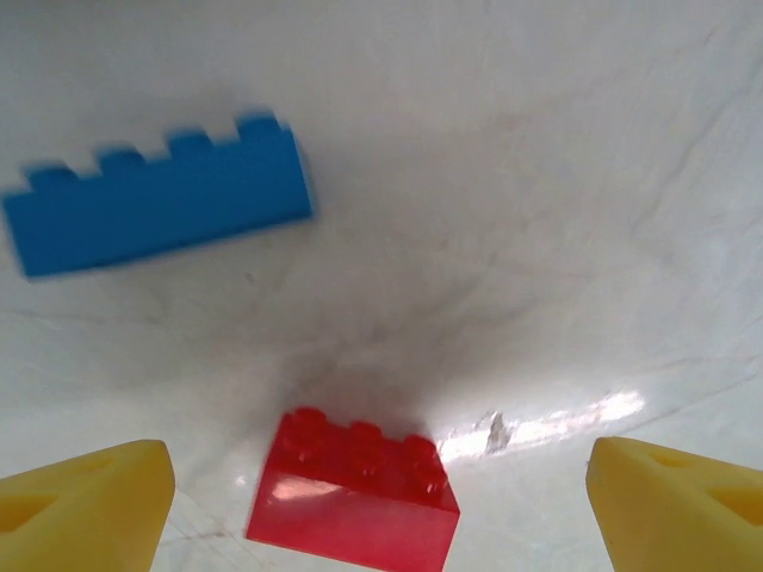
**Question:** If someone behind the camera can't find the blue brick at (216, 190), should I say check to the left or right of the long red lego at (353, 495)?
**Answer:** Left.

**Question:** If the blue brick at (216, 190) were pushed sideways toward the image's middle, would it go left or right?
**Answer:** Right.

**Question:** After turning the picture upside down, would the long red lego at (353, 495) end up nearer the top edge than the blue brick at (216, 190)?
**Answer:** Yes.

